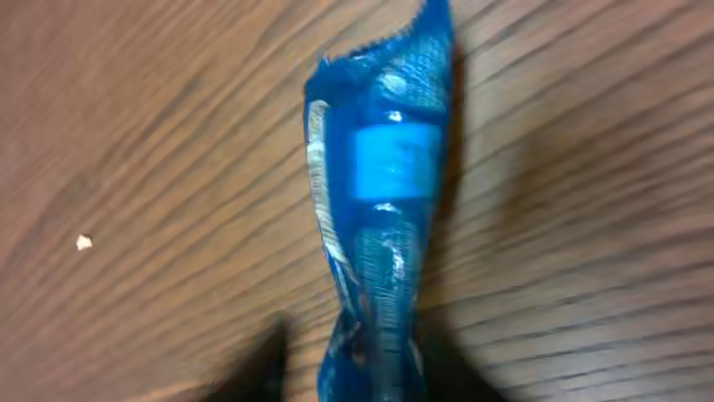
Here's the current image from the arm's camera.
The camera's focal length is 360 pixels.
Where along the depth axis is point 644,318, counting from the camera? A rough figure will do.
11 centimetres
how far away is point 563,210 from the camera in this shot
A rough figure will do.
11 centimetres
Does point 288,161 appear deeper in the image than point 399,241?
yep
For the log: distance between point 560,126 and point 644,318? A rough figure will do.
7 centimetres
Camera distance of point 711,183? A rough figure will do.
10 centimetres
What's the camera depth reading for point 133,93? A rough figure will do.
16 centimetres
